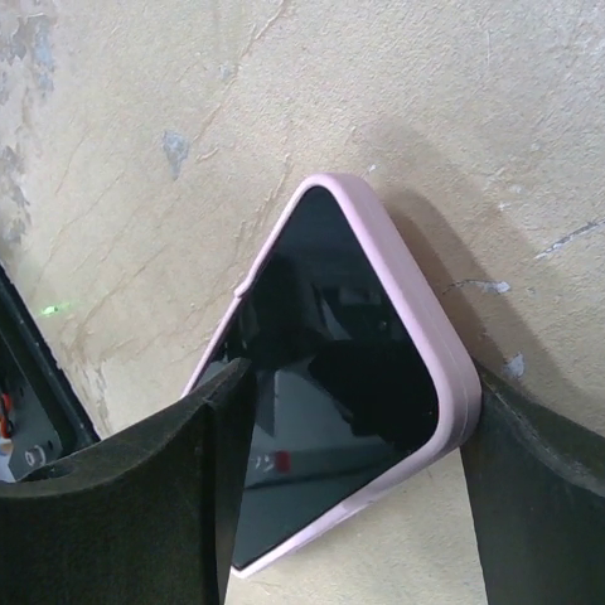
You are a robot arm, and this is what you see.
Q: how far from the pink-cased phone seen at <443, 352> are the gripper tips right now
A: 0.034 m away.
